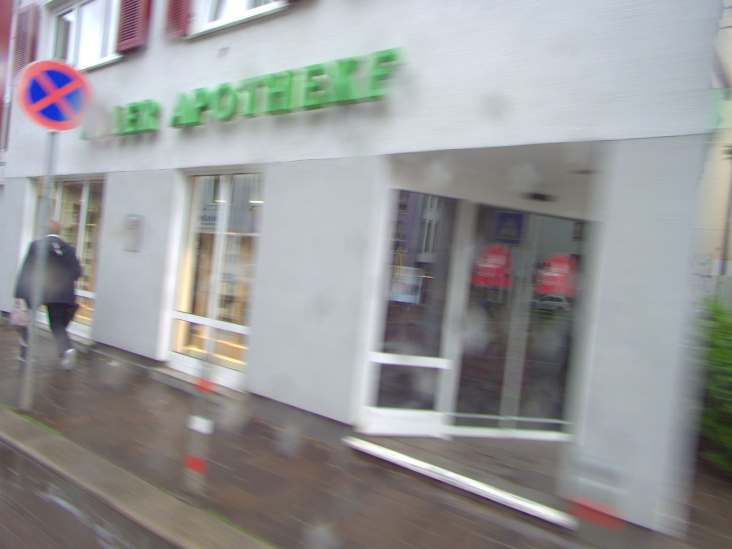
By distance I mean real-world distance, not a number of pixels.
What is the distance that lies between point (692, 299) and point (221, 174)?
4.40 m

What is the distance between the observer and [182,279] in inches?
213

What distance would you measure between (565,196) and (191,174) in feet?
13.3

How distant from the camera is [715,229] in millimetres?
2754

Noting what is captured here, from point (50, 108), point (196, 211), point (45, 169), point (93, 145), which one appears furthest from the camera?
point (45, 169)

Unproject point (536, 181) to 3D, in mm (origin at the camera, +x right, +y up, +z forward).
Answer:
(1532, 798, 4238)

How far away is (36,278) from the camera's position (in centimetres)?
508

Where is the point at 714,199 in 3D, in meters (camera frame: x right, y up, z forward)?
(1.95, 0.40, 2.69)

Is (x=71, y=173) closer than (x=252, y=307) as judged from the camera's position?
No

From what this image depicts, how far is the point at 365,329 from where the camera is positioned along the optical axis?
3.81m

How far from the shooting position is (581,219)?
4.48m

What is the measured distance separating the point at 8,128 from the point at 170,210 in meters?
4.90

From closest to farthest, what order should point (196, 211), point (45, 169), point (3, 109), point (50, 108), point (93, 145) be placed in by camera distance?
point (50, 108)
point (196, 211)
point (93, 145)
point (45, 169)
point (3, 109)

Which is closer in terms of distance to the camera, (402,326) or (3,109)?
(402,326)

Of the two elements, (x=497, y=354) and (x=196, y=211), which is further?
(x=497, y=354)

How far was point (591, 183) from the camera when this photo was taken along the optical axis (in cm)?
414

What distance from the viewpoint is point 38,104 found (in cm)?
377

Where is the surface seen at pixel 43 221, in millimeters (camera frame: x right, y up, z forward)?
(-5482, 874, 7563)

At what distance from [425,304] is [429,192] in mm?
3912

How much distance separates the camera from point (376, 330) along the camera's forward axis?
3.97 m

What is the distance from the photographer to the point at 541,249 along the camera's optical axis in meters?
8.12

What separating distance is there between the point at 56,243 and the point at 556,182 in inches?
215

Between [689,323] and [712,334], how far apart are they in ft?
7.62
